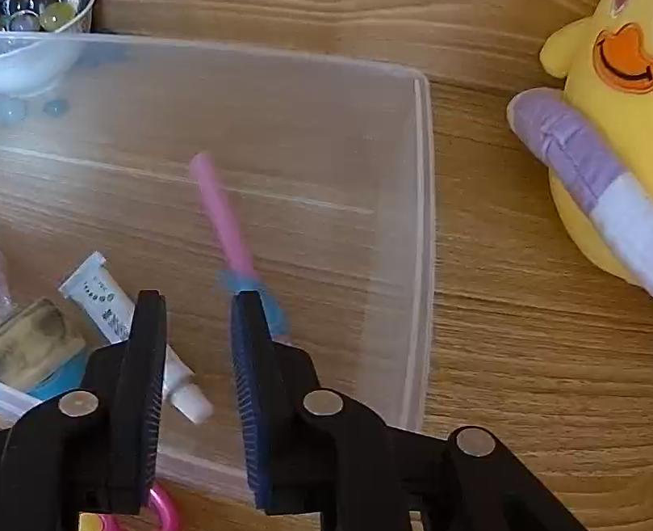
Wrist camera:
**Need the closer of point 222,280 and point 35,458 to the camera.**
It looks like point 35,458 is nearer.

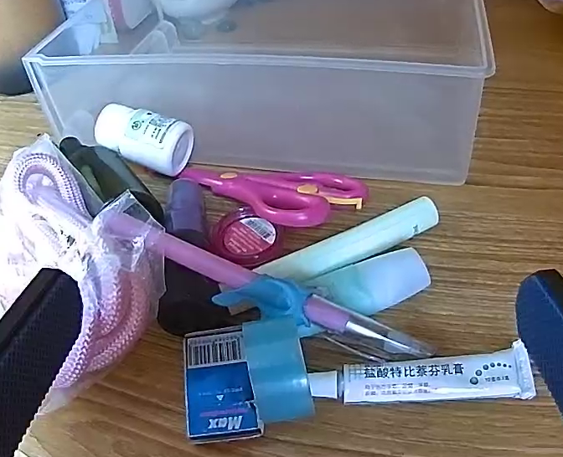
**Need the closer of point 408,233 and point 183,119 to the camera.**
It looks like point 408,233 is nearer.

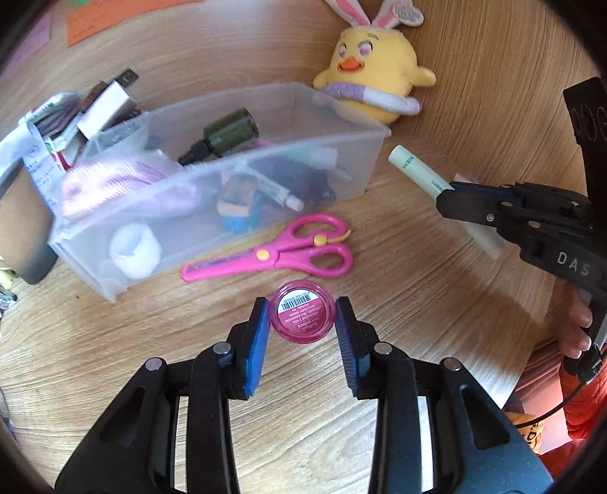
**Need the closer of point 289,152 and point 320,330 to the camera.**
It looks like point 320,330 is nearer.

